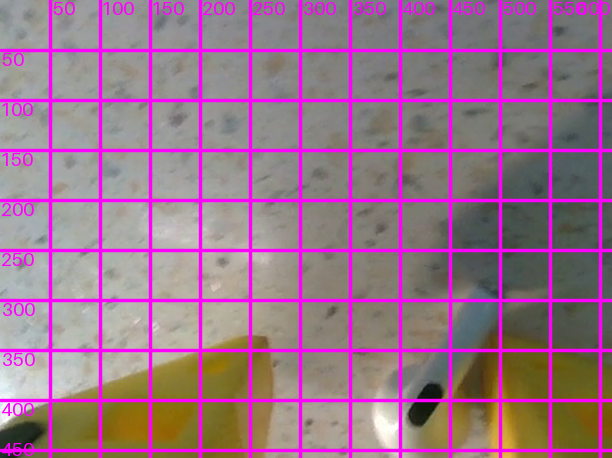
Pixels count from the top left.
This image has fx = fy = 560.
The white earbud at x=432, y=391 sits 0.010 metres from the gripper's fingertips.
